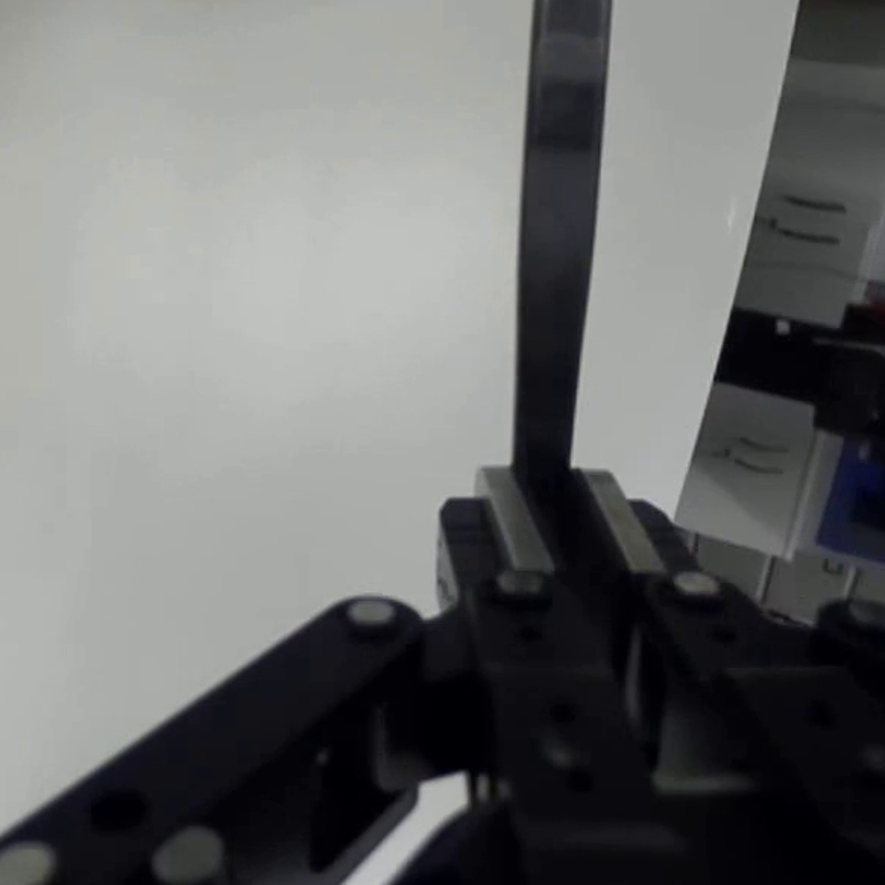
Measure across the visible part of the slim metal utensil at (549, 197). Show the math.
True span ≈ 1.1 cm
Opposite edges: (521, 196), (597, 201)
Apparent span = √((597 − 521)² + (201 − 196)²) = 76 px
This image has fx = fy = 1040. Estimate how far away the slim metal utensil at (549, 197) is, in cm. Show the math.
Depth = focal length × true span / apparent span = 1040 × 1.1 / 76 = 15.1 cm
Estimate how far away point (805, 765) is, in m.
0.09
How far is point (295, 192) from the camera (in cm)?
23.3
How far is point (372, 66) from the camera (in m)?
0.25
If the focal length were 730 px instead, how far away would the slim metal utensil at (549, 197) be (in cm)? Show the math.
Depth = focal length × true span / apparent span = 730 × 1.1 / 76 = 10.6 cm
